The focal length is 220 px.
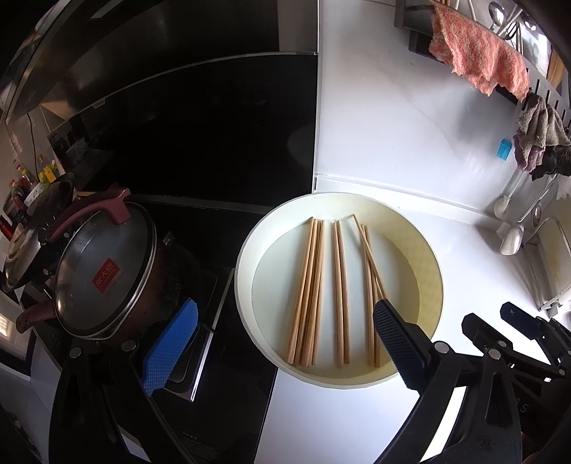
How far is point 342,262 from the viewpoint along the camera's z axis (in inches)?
12.79

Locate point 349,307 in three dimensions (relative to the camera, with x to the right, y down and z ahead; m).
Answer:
(0.089, 0.096, 0.287)

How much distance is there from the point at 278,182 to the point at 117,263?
27.9 cm

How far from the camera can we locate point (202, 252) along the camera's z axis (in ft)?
1.227

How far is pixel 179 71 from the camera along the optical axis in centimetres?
22.2

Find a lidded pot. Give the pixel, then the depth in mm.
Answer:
[104,275], 162 mm

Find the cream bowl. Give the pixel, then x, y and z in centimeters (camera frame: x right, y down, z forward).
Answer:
(424, 264), at (21.5, 4.0, 28.7)

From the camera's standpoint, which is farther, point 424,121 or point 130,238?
point 424,121

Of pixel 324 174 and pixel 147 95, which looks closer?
pixel 147 95

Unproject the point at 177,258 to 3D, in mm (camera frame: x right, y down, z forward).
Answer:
(-171, 33, 319)

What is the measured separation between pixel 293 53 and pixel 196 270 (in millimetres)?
339

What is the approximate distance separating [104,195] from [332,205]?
331 mm

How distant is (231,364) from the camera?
0.264 metres

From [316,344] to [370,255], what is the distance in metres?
0.162

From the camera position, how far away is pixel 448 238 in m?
0.381

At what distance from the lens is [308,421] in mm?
213

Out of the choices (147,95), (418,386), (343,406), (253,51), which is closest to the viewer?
(418,386)

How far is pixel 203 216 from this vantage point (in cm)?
42.9

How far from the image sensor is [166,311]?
23.2cm

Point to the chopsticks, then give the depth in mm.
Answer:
(339, 290), 297 mm
